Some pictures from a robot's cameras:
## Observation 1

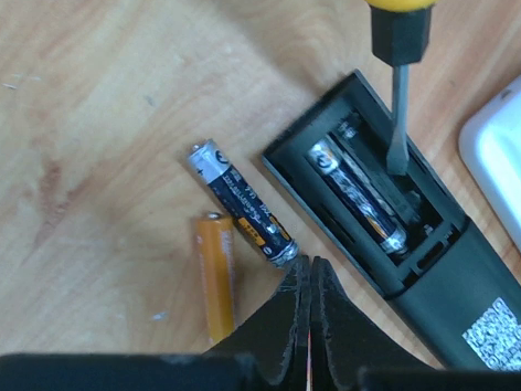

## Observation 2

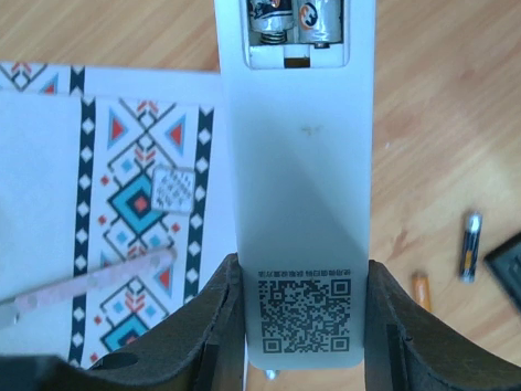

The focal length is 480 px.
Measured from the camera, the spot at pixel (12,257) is 0.34 m away.
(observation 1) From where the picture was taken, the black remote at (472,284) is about 0.15 m away.
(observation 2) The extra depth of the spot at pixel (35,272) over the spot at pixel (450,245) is 0.05 m.
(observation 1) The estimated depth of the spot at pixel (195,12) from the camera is 0.14 m.
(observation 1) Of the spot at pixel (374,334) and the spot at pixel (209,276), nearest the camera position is the spot at pixel (374,334).
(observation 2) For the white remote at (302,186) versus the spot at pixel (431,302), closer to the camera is the white remote at (302,186).
